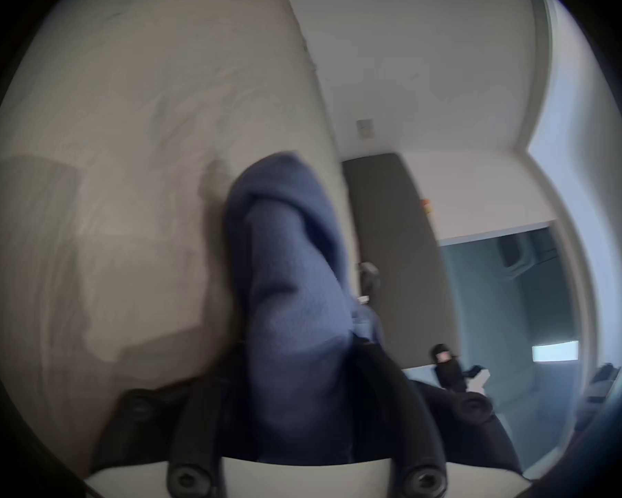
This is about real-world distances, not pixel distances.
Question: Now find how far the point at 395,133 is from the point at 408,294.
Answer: about 1.168 meters

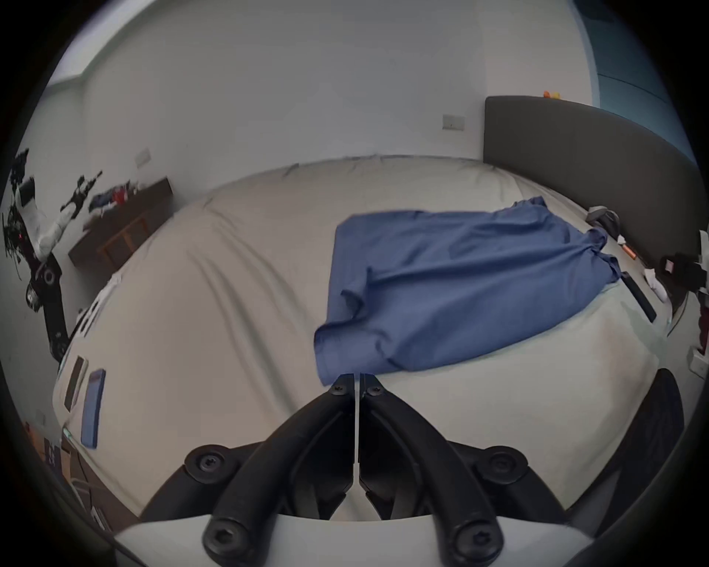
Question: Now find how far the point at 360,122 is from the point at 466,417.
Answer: about 1.363 meters

